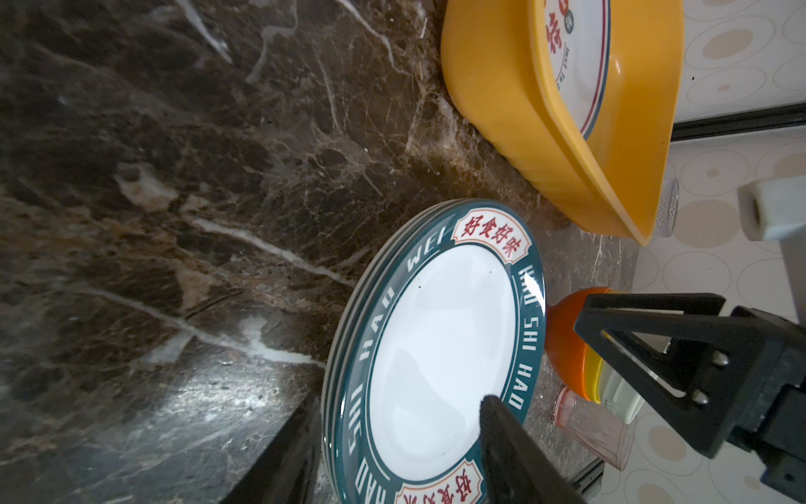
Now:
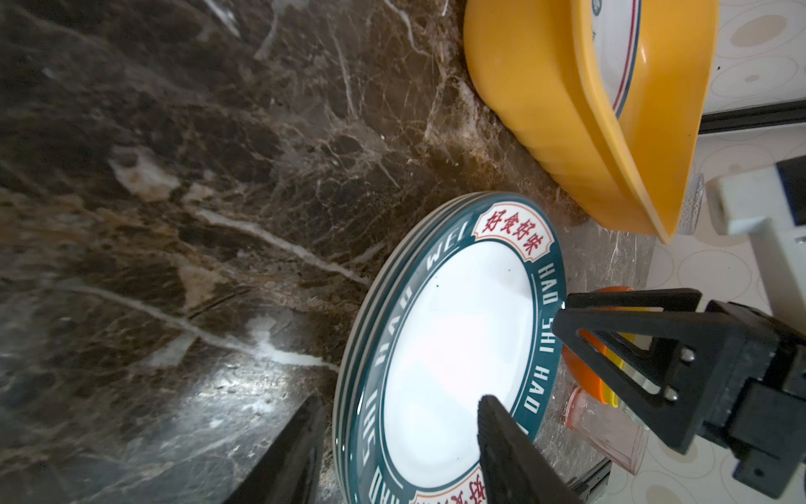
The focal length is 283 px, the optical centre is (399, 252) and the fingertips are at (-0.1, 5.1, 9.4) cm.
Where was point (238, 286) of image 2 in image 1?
[231, 288]
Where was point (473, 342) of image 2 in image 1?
[457, 340]
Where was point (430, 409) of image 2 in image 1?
[416, 405]
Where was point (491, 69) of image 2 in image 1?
[466, 87]
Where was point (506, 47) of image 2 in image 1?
[477, 67]
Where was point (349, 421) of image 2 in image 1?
[335, 413]
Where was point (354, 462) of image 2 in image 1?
[340, 453]
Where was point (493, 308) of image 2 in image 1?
[476, 308]
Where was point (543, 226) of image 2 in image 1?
[521, 230]
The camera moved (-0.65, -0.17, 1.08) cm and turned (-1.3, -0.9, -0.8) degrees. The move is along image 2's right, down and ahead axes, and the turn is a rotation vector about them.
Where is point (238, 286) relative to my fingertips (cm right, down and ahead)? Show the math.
In image 1: (231, 288)
Lens distortion: small
Without the rotation = (231, 288) rotated by (1.3, 0.9, 0.8) degrees = (237, 279)
Shift in y = 279 - 286 = -7 px, too small to triangulate
Depth by eye ~ 11.0 cm
Right of the camera = (x - centre x) * depth / focal length = (238 - 399) * 11.0 / 283 = -6.3 cm
Down from the camera = (y - centre y) * depth / focal length = (286 - 252) * 11.0 / 283 = 1.3 cm
From the fingertips = (right, down, depth) - fingertips = (-6.3, 1.3, 11.0) - (-0.1, 5.1, 9.4) = (-6.2, -3.8, 1.6) cm
Between the fingers? no
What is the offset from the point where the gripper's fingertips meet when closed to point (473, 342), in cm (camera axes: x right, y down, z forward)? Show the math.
In image 1: (457, 340)
Lens distortion: small
Without the rotation = (457, 340) rotated by (1.3, 0.9, 0.8) degrees = (460, 334)
Shift in x = 460 - 473 = -13 px
Pixels from centre = 460 - 399 = 61 px
Depth = (focal length * move right - pixels from centre * move ahead) / shift = (283 * (-0.65) - 61 * 1.08) / (-13) = (-183.95 - 65.88) / (-13) = -249.83 / (-13) = 19.2 cm
Right of the camera ~ 5.1 cm
Down from the camera ~ 5.7 cm
From the fingertips = (right, down, depth) - fingertips = (5.1, 5.7, 19.2) - (-0.1, 5.1, 9.4) = (5.2, 0.6, 9.8) cm
Between the fingers? no
